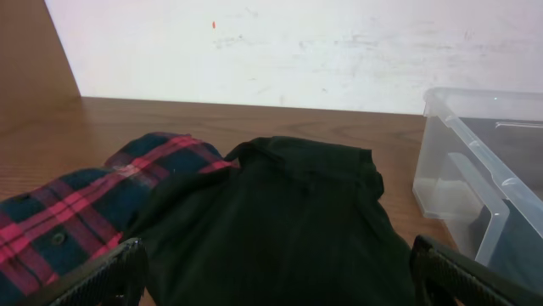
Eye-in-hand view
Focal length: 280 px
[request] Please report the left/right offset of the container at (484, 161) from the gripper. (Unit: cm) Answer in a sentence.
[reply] To be in line with the container at (484, 161), the fingertips should slide 17.2 cm right.
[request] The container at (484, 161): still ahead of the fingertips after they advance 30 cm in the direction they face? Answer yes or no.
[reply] No.
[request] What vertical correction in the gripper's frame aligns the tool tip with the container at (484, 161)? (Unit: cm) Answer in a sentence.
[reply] The up/down offset of the container at (484, 161) from the tool axis, in the gripper frame, is 3.1 cm down.
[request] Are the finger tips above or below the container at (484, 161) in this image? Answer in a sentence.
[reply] In the image, the finger tips are below the container at (484, 161).
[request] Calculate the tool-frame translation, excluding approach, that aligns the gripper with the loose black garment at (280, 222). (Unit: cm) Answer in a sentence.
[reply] To center the loose black garment at (280, 222) on the tool axis, the gripper moves 0.8 cm right and 10.8 cm down.
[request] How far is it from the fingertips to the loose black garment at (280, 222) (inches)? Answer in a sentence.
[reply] Measured from the fingertips, the loose black garment at (280, 222) is 7.1 in away.
